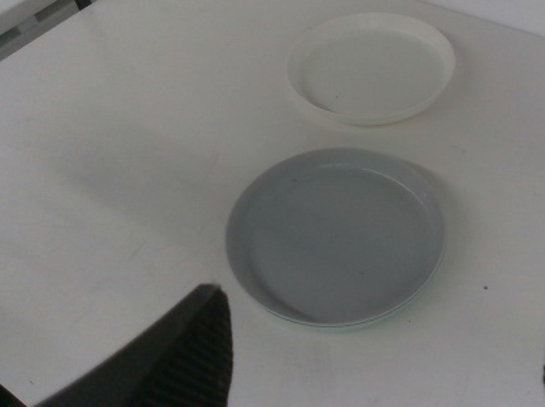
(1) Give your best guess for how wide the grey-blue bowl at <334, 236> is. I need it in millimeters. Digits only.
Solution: 185
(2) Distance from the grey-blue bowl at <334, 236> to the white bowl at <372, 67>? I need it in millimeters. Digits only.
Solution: 222
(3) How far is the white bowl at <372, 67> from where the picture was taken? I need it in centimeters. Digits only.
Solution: 67.8
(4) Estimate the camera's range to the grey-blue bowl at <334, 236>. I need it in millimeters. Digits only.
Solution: 537
